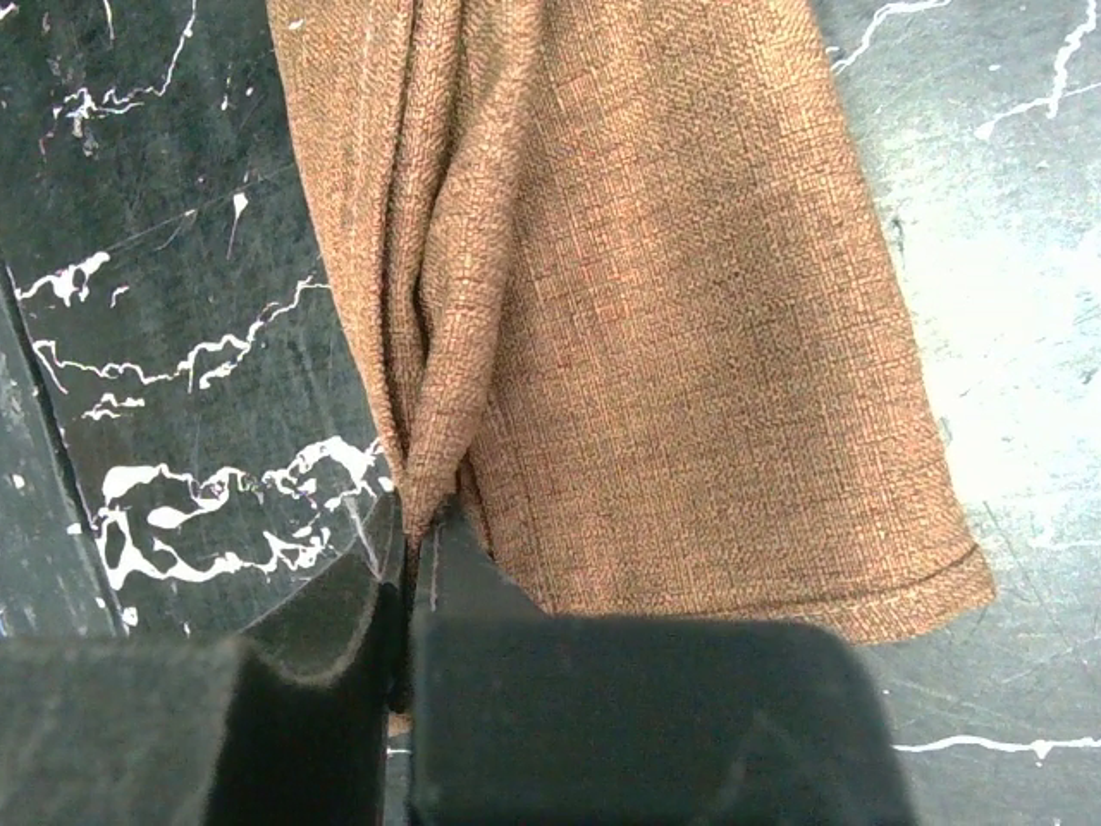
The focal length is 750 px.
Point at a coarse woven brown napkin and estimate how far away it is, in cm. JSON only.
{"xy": [621, 310], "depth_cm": 15.3}
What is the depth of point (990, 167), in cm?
13.1
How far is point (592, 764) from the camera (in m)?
0.030
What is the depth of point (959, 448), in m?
0.141
